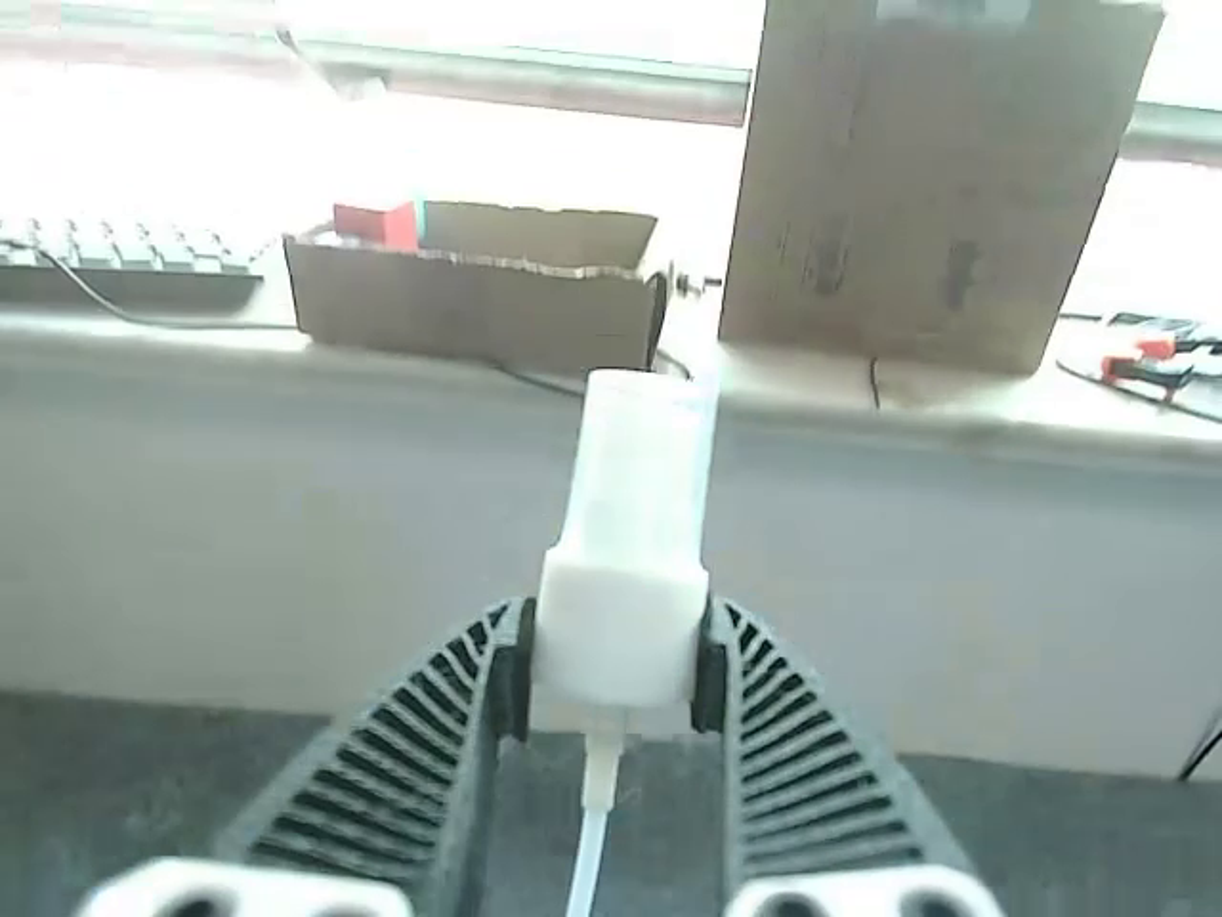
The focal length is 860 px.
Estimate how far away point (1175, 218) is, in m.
0.935
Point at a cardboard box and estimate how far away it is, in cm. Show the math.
Pixel: (923, 190)
Edge pixels: (746, 151), (1103, 190)
Size in the image = sqrt((1103 - 746)^2 + (190 - 151)^2) = 359 px
True size ≈ 17.8 cm
Distance = focal length * true size / size in the image = 860 * 17.8 / 359 = 42.6 cm
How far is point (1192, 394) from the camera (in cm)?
46.5
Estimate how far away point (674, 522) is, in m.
0.119
